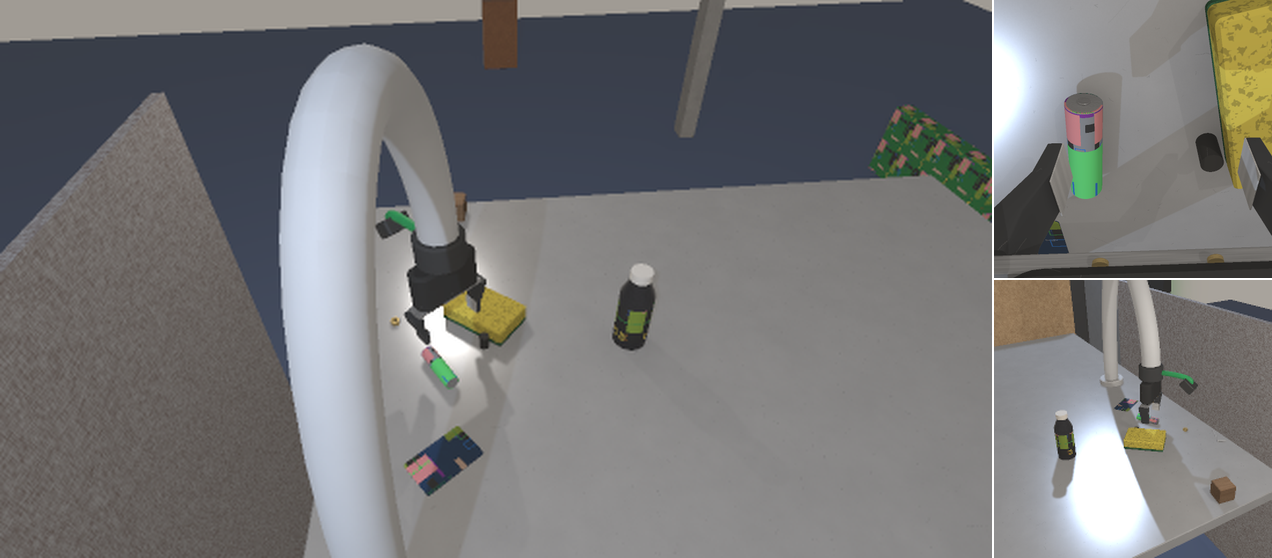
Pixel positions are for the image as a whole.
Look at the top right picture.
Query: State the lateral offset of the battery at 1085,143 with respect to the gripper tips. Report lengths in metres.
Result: left 0.039 metres
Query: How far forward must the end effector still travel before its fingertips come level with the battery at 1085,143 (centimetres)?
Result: roughly 2.7 centimetres
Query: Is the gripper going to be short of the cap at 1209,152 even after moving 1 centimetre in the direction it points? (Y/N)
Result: Y
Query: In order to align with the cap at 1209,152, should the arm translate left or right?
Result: right
